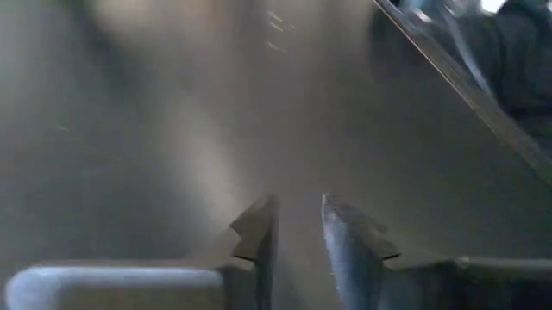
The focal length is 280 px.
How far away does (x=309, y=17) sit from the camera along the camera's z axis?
0.292 m

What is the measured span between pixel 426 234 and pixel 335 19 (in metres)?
0.227

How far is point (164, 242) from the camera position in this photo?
183mm

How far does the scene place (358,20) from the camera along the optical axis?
0.295 meters

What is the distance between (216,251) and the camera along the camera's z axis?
6.1 centimetres

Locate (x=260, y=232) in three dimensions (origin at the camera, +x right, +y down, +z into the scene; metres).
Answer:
(-0.004, 0.019, 0.070)

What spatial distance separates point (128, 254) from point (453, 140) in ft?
0.854

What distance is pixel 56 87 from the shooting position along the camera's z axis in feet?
0.769

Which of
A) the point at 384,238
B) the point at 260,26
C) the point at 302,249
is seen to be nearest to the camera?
the point at 384,238

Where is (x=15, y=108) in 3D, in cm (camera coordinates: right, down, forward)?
(-21.2, -4.0, 22.3)

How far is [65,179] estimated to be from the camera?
19.8cm

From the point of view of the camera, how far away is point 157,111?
0.229 m

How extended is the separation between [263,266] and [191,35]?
0.263 m

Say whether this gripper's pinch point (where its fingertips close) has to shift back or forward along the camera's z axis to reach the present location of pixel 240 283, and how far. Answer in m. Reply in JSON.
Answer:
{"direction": "back", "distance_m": 0.067}

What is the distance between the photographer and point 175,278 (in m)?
0.034

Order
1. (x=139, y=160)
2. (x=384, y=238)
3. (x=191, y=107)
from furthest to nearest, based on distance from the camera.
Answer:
(x=191, y=107) → (x=139, y=160) → (x=384, y=238)

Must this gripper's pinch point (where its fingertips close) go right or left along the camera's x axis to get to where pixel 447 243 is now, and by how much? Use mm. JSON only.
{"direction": "right", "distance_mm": 109}

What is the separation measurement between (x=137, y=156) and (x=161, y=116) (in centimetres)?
3.8

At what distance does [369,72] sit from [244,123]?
0.129 m

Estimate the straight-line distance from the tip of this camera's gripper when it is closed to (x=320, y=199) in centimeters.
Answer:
9.6

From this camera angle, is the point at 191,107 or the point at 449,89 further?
the point at 449,89

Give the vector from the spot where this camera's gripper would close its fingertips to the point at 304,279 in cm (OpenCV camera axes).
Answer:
(0.7, 5.9, 6.8)

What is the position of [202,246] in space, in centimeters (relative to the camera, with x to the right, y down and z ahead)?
(-5.0, 5.9, 18.3)

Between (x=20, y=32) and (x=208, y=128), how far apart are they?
0.212m

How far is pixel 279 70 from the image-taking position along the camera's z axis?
10.08 inches

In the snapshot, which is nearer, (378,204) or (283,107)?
(378,204)

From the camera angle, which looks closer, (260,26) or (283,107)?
(283,107)
